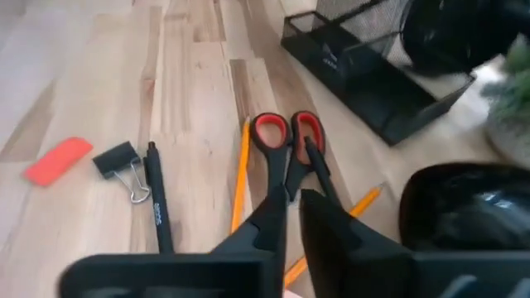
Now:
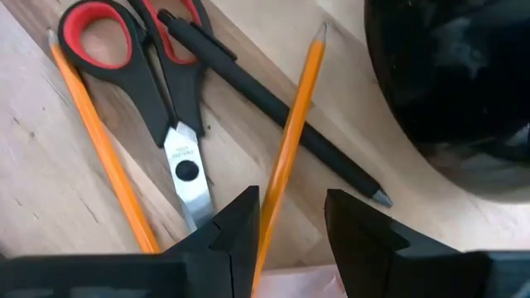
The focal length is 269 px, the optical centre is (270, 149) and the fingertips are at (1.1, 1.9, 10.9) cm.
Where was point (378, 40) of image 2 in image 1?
[407, 207]
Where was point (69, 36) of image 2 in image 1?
[257, 124]
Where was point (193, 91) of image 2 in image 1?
[300, 177]
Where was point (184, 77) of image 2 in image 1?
[298, 168]
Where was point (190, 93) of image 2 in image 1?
[298, 177]
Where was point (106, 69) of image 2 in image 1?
[263, 144]
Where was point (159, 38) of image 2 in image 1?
[297, 146]
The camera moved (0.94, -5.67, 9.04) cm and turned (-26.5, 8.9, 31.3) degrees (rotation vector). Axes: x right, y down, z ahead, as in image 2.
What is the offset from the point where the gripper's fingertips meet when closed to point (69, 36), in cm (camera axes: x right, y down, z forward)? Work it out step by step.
In image 1: (257, 124)
Lens distortion: small
With the camera's turn undone = (257, 124) rotated by (26.5, -8.9, -31.3) degrees = (159, 13)
Shift in x = 159 - 69 = 90 px
Pixels from centre = 159 - 270 = -111 px
Depth = (focal length · move right - pixels from centre · move ahead) / shift = (269 · 0.94 - (-111) · 9.04) / 90 = (252.86 - (-1003.44)) / 90 = 1256.3 / 90 = 14.0 cm
Right of the camera ≈ -10.7 cm
Down from the camera ≈ -5.9 cm
Offset = (right, down, depth) - fingertips = (-10.7, -5.9, 14.0) - (1.1, 1.9, 10.9) = (-11.8, -7.8, 3.1) cm
Between the fingers? no
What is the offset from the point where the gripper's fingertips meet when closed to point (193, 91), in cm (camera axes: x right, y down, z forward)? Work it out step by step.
In image 1: (300, 177)
Lens distortion: small
With the camera's turn undone = (300, 177) rotated by (26.5, -8.9, -31.3) degrees = (236, 45)
Shift in y = 45 - 91 = -46 px
Pixels from centre = 45 - 149 = -104 px
Depth = (focal length · move down - pixels from centre · move ahead) / shift = (269 · (-5.67) - (-104) · 9.04) / (-46) = (-1525.23 - (-940.16)) / (-46) = -585.07 / (-46) = 12.7 cm
Right of the camera = (x - centre x) · depth / focal length = (193 - 270) · 12.7 / 269 = -3.6 cm
Down from the camera = (y - centre y) · depth / focal length = (91 - 149) · 12.7 / 269 = -2.7 cm
Offset = (right, down, depth) - fingertips = (-3.6, -2.7, 12.7) - (1.1, 1.9, 10.9) = (-4.7, -4.6, 1.8) cm
Between the fingers? no
